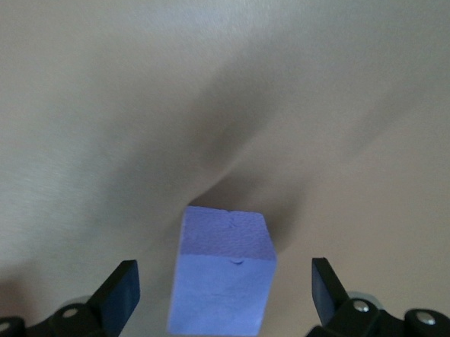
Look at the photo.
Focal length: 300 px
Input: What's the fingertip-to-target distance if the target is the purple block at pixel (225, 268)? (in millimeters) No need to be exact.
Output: 6 millimetres
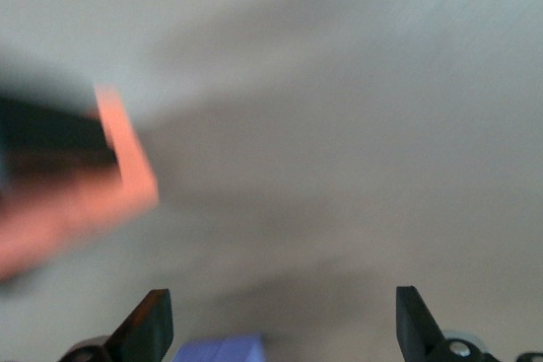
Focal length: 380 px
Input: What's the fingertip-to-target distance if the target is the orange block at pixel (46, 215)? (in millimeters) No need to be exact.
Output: 121 millimetres
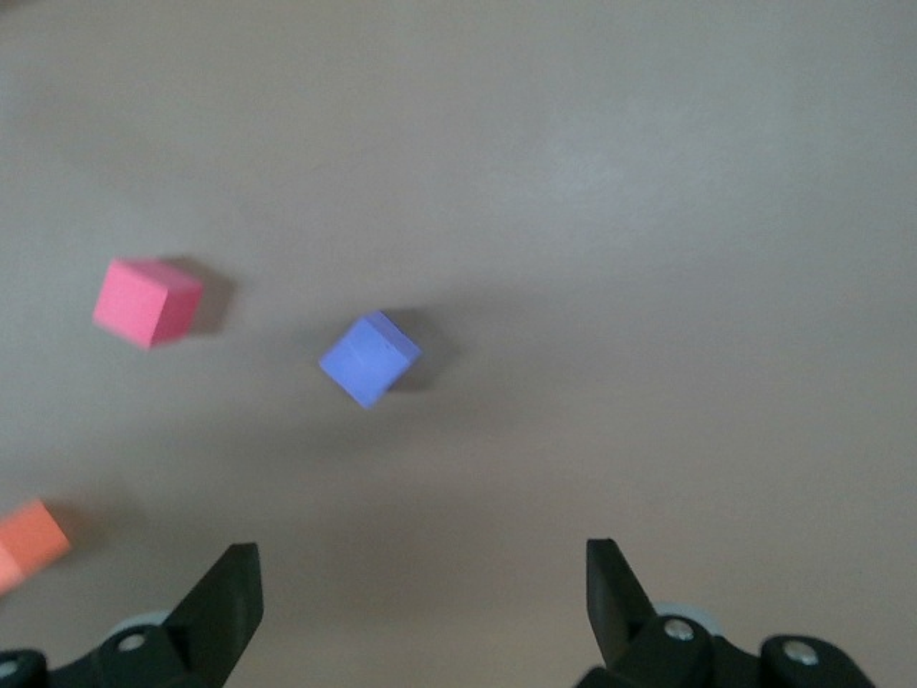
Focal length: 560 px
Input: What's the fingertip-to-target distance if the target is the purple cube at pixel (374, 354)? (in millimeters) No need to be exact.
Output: 326 millimetres
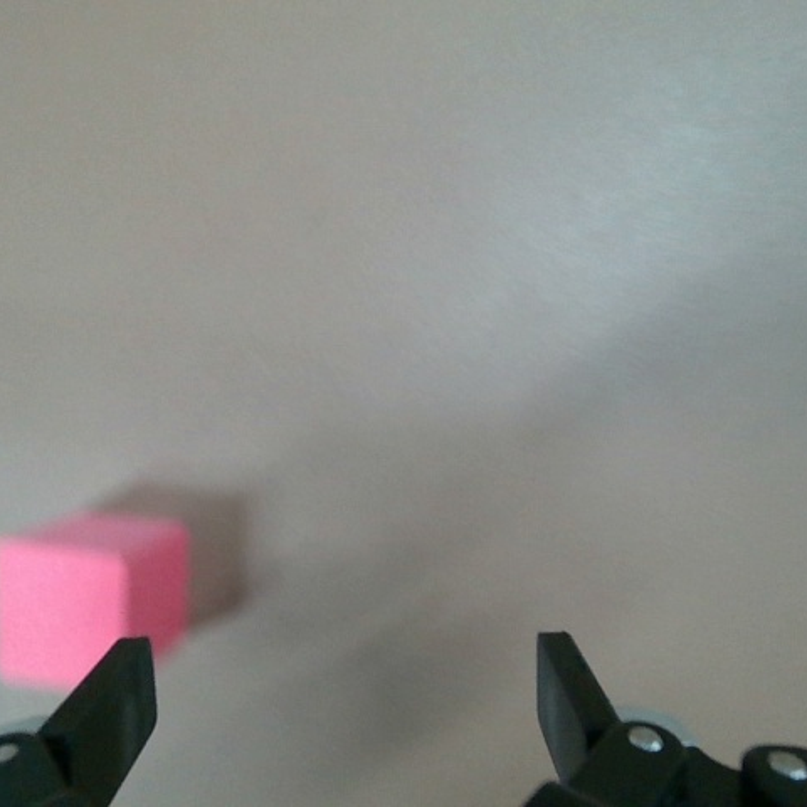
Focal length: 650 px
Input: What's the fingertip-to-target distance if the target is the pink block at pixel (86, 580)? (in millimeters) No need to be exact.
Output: 158 millimetres
